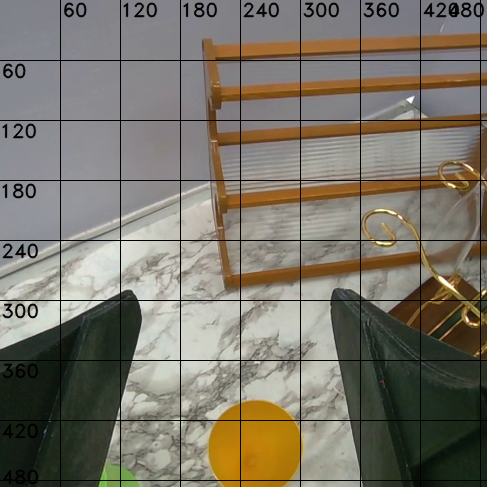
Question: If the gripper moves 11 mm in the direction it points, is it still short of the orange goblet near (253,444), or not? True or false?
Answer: true

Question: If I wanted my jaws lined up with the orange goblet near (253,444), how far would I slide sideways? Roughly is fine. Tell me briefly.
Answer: Roughly 6 mm right.

